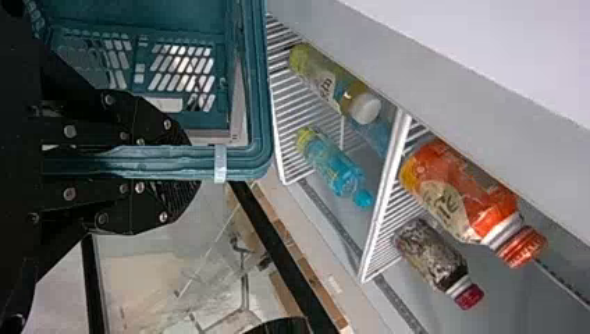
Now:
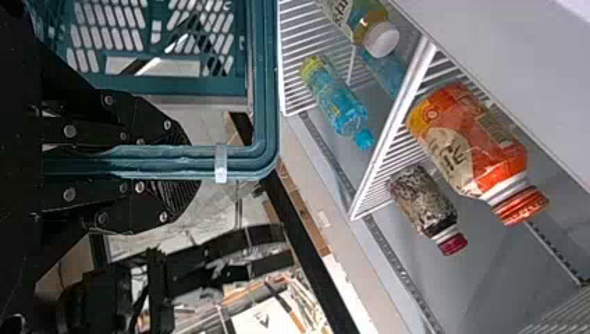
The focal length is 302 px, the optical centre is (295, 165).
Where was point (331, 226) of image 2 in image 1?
[343, 291]
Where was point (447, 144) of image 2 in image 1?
[439, 195]
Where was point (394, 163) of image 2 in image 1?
[395, 219]
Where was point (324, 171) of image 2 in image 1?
[329, 235]
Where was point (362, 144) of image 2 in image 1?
[362, 203]
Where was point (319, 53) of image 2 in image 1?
[311, 125]
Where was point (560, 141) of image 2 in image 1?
[522, 181]
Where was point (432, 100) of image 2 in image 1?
[418, 157]
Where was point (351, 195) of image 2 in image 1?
[358, 256]
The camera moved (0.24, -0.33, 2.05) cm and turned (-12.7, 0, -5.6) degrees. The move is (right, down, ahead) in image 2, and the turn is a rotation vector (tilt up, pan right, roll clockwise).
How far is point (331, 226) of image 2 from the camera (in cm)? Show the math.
Same point in image 1: (343, 291)
Lens distortion: small
With the camera's turn undone = (343, 291) rotated by (12.7, 0, 5.6) degrees = (331, 222)
Shift in y = 222 - 226 = -4 px, too small to triangulate
Depth by eye ~ 59.7 cm
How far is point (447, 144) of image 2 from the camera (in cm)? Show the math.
Same point in image 1: (439, 195)
Lens distortion: small
With the camera's turn undone = (439, 195) rotated by (12.7, 0, 5.6) degrees = (438, 142)
Shift in x = 438 - 447 = -9 px, too small to triangulate
Depth by eye ~ 26.9 cm
